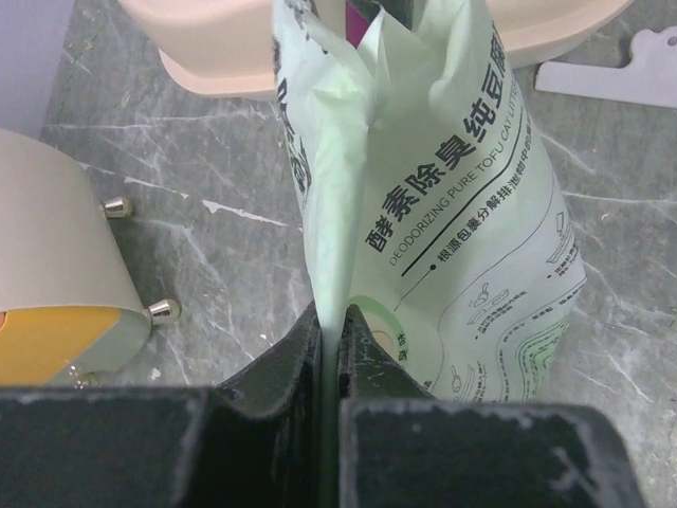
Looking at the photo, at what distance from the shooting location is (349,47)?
0.131m

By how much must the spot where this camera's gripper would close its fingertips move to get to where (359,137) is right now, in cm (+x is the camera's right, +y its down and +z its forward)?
(0.5, -4.9, -2.8)

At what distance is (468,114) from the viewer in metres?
0.150

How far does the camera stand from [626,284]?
0.960ft

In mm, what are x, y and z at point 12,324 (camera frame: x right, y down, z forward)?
(-207, 45, 296)

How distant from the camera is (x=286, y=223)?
409 mm

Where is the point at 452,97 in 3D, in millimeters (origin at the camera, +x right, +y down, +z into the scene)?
(36, -50, 144)

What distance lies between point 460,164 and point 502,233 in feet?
0.128

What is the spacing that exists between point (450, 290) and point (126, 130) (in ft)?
1.466

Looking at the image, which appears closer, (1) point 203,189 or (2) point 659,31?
(2) point 659,31

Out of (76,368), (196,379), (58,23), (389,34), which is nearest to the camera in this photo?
(389,34)

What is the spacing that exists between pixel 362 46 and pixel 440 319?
11.3 cm

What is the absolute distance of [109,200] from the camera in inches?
18.71

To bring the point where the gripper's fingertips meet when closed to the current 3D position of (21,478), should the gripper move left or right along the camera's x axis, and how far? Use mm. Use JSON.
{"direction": "left", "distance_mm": 22}

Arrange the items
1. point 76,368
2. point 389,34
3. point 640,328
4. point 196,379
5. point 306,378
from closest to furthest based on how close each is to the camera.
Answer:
1. point 306,378
2. point 389,34
3. point 640,328
4. point 76,368
5. point 196,379

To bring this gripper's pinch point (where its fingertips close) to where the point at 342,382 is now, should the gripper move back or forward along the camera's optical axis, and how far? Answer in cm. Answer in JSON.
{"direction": "back", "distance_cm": 6.5}

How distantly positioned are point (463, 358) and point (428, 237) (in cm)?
7.1

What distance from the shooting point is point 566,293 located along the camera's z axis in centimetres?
21.8

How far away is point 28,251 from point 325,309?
29.4 centimetres

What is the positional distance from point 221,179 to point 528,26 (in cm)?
29.7

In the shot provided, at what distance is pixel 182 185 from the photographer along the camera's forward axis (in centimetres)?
46.5

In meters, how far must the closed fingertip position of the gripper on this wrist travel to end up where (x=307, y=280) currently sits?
0.248

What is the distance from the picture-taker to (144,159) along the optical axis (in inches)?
19.27

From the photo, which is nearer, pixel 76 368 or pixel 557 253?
pixel 557 253

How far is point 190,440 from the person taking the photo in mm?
33

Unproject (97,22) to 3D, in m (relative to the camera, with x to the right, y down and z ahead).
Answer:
(-0.278, -0.268, 0.537)

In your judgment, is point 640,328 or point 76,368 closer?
point 640,328
